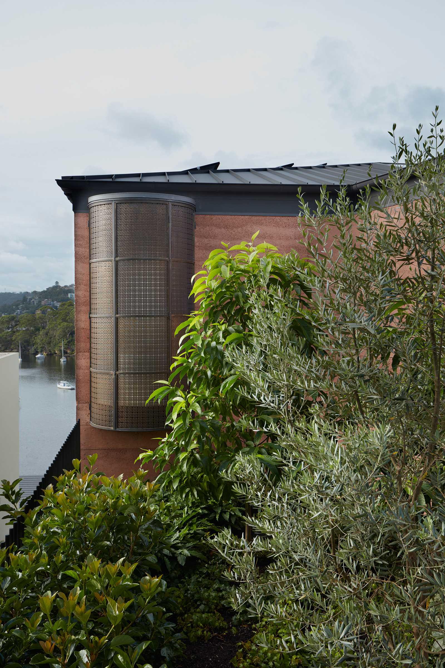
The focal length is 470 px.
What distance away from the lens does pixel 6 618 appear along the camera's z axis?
5.47 ft

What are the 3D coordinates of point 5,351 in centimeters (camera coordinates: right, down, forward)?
(-309, 25, 668)

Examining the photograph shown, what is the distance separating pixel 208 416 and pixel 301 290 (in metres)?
1.09

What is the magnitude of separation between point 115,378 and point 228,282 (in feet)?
7.22

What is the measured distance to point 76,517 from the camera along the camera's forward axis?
210 cm

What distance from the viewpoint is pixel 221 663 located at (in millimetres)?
2301

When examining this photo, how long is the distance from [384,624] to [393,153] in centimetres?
149

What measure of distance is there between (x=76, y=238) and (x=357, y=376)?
4420 millimetres

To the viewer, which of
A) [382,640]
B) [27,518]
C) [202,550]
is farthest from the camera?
[202,550]

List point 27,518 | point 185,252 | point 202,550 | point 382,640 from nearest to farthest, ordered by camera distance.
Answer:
1. point 382,640
2. point 27,518
3. point 202,550
4. point 185,252

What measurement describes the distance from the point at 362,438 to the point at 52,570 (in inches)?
53.1

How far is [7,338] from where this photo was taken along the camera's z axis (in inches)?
608

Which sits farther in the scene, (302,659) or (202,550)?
(202,550)

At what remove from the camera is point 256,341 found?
201 cm

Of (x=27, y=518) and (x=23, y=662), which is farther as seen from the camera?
(x=27, y=518)

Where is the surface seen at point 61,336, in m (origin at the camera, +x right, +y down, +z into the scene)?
(-3.17, 0.06, 9.20)

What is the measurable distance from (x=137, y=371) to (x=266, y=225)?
229 centimetres

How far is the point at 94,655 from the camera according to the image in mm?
1422

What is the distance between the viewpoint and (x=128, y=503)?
89.4 inches

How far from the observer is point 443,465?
5.21 ft

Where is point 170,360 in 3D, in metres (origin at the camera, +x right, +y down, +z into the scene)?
(-0.54, 0.28, 4.86)

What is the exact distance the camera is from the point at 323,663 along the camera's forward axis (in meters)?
1.69

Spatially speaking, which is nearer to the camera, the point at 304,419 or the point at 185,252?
the point at 304,419
